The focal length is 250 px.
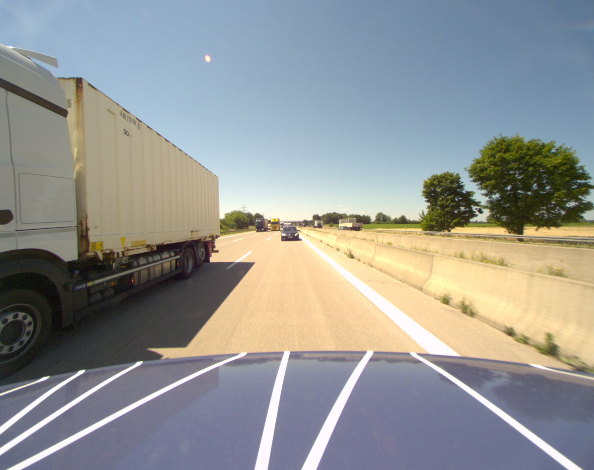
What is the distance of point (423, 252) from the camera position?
9658 millimetres

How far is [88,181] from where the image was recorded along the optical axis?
3622 millimetres

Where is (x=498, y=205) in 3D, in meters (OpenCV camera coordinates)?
(23.57, -3.43, 29.79)

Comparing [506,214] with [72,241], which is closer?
[72,241]

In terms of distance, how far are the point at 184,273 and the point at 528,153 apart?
32661 mm

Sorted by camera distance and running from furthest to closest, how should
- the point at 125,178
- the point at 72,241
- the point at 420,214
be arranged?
1. the point at 420,214
2. the point at 125,178
3. the point at 72,241

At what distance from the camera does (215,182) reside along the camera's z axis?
10.4 metres

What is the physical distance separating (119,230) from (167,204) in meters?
1.88

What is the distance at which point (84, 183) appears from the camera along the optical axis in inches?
143

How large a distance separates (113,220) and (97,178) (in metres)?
0.74

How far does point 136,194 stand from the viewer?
478 cm

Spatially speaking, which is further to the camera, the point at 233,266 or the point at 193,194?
the point at 233,266

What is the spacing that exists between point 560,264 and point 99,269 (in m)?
8.84

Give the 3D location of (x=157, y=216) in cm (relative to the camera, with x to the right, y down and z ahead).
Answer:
(-328, -43, 563)

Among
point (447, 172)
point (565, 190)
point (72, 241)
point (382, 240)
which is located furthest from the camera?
point (447, 172)

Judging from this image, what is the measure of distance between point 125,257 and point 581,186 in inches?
1471

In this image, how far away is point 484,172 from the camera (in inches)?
1115

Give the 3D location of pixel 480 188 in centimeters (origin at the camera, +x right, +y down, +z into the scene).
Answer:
(2183, -555, 3009)

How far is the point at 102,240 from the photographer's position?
154 inches

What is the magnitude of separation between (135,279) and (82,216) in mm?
1685

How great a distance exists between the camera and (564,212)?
25.4 metres

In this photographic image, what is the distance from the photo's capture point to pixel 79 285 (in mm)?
3602
